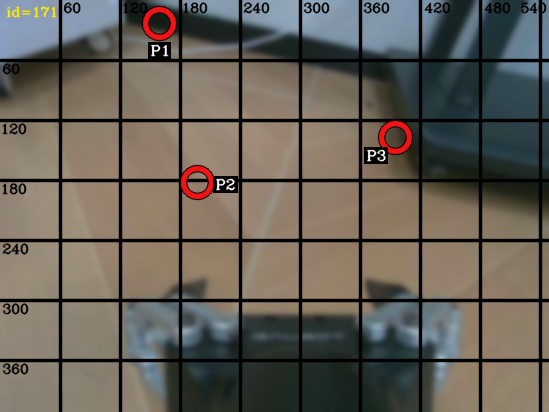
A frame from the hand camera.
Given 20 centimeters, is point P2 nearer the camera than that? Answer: no
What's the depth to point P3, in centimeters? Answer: 57.5
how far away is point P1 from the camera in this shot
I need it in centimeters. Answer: 83.1
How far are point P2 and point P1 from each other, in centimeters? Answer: 64.4
